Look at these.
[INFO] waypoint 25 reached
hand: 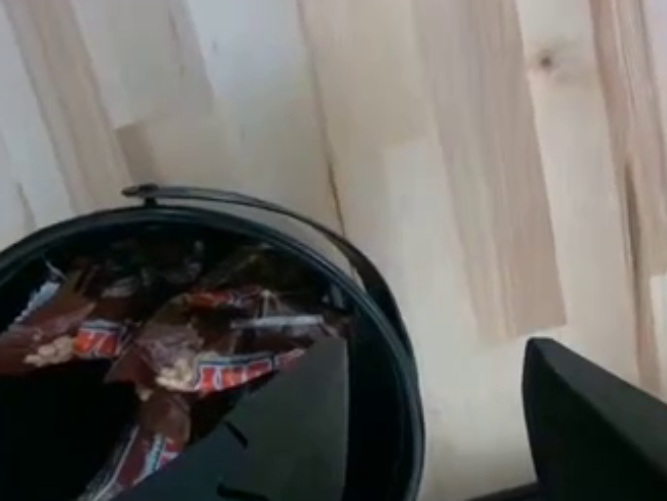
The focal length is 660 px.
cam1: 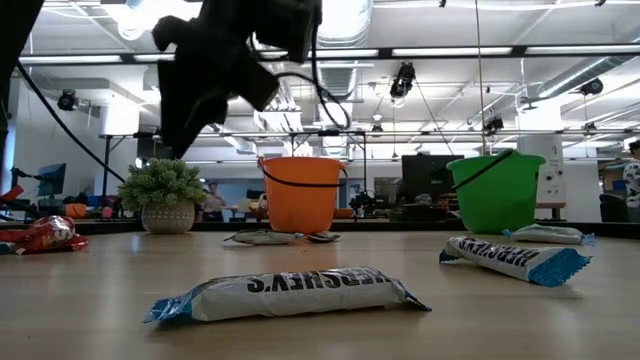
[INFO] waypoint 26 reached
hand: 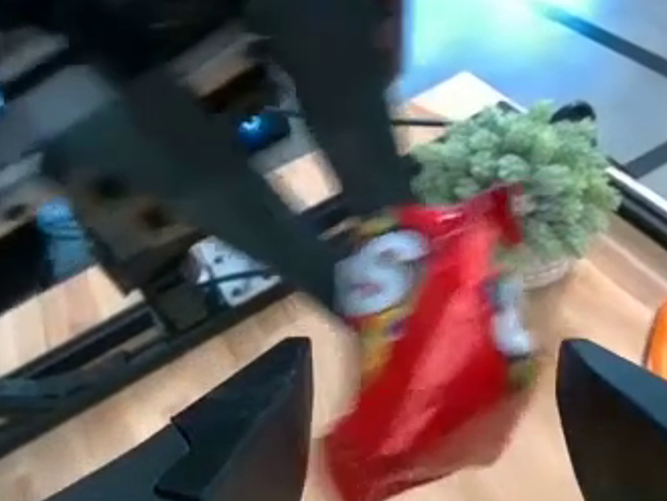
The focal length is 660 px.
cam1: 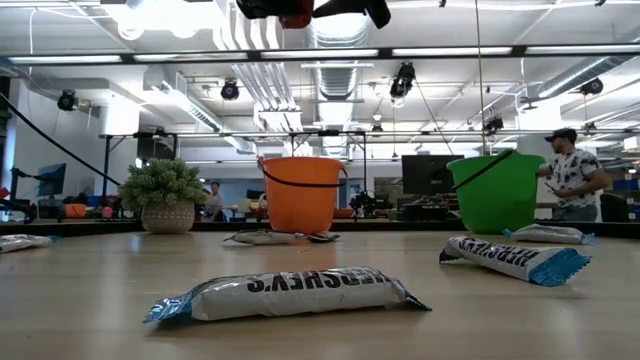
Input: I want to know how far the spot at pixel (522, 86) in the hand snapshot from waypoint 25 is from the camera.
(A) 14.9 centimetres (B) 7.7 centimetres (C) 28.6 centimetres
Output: C
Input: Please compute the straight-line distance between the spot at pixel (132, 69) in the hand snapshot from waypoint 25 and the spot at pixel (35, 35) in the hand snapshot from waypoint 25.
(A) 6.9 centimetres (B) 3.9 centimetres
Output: B
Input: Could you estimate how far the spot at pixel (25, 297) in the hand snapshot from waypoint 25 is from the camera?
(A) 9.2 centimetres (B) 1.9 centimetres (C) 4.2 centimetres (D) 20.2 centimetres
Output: D
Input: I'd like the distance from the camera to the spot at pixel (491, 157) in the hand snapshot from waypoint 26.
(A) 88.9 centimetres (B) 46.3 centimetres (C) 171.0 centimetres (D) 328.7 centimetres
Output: B
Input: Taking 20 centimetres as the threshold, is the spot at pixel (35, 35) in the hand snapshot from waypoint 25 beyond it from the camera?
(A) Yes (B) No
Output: A
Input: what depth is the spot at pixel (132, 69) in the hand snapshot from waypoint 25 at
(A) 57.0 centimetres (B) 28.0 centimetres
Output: B
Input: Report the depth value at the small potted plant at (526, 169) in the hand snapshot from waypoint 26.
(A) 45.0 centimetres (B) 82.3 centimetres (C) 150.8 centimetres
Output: A
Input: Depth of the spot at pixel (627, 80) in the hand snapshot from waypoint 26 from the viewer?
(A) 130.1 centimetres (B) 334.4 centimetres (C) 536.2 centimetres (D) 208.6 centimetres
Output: D
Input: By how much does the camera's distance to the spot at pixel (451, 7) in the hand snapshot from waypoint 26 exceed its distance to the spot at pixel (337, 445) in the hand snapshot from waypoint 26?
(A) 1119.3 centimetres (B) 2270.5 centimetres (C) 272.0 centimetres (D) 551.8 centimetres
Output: C
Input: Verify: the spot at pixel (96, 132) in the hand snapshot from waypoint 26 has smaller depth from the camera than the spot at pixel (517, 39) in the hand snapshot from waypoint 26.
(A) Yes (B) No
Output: A
